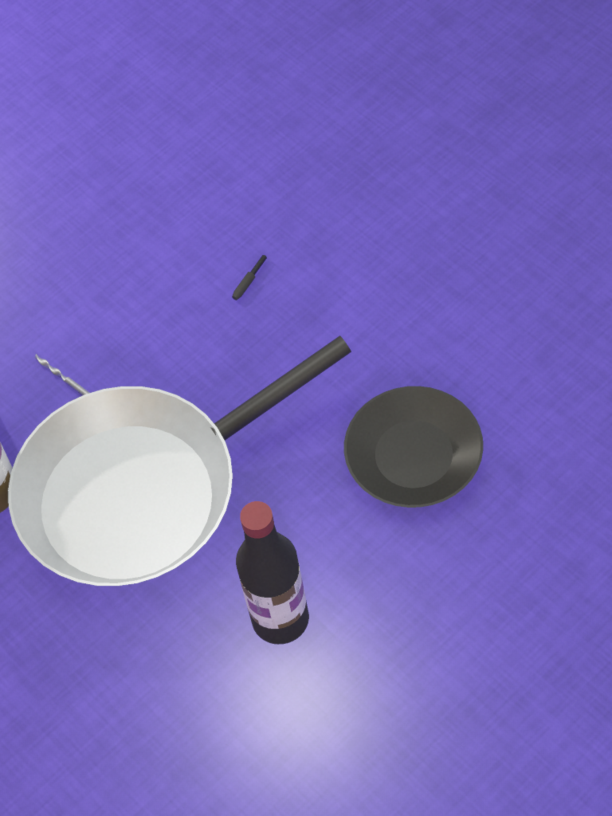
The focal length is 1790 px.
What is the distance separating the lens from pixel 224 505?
73.64 inches

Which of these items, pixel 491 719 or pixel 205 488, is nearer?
pixel 491 719

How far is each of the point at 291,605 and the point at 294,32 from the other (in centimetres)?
83.0

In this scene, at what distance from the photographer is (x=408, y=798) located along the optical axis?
1740 millimetres

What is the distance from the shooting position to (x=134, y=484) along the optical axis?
1940mm

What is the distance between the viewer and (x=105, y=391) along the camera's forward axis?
1955 mm

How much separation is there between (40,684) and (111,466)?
0.842 ft

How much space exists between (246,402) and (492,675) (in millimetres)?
394

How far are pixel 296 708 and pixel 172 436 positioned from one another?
13.70 inches

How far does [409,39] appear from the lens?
7.335 ft

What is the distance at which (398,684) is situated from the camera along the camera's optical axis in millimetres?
1801

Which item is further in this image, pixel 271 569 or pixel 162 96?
pixel 162 96

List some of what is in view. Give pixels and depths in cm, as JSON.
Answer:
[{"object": "plate", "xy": [413, 446], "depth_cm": 193.4}, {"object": "pan", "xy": [133, 477], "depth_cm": 194.4}]

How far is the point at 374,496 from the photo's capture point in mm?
1887

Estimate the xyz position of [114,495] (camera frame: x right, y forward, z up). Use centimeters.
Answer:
(-20.7, 193.5, -9.4)

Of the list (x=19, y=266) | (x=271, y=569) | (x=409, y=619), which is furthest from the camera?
(x=19, y=266)

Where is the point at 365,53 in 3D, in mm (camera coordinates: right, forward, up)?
(74, 2230, 442)

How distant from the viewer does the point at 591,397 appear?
1952 millimetres
